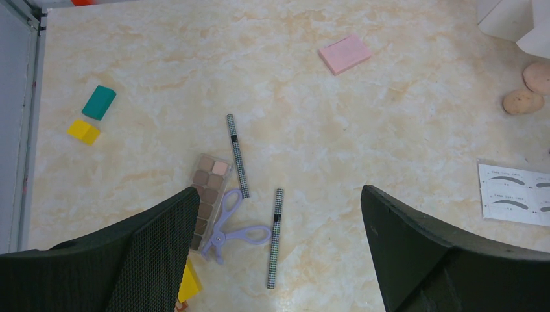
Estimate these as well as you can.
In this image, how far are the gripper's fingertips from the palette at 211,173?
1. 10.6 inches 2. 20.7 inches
1.
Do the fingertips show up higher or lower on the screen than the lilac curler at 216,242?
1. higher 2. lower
1.
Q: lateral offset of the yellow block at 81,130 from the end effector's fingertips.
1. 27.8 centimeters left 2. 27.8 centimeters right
1.
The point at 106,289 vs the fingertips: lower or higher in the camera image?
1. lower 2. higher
1.
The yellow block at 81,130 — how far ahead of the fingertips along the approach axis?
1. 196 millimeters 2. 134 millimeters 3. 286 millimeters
1.
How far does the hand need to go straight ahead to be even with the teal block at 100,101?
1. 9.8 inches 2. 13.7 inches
1.
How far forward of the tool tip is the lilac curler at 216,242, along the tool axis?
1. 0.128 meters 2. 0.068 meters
2.
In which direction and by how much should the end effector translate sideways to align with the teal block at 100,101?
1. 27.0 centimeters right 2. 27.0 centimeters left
2.
